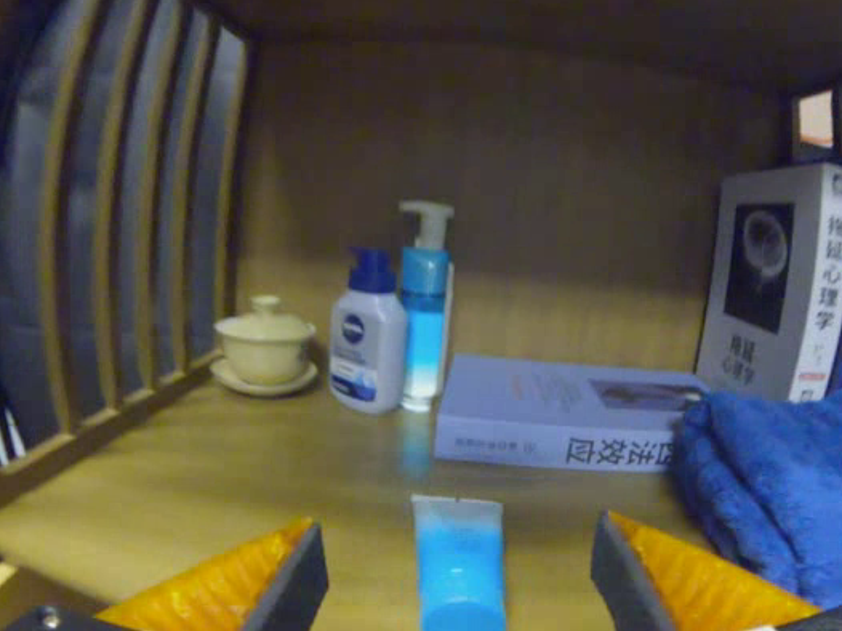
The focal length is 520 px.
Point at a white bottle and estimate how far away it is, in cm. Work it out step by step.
Position in the image: (367, 333)
Opposite edges: (331, 326), (407, 335)
Span in the image = √((407 − 331)² + (335 − 326)²) = 77 px
True span ≈ 6.1 cm
Distance from the camera = focal length × true span / span in the image = 520 × 6.1 / 77 = 41.2 cm
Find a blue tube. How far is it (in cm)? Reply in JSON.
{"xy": [458, 574], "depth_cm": 17.3}
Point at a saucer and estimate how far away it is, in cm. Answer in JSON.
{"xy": [266, 385], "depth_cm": 40.6}
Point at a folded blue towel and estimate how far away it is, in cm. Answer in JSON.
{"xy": [836, 490], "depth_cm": 18.4}
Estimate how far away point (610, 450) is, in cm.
32.7
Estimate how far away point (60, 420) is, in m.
0.24
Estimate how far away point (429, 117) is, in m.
0.44
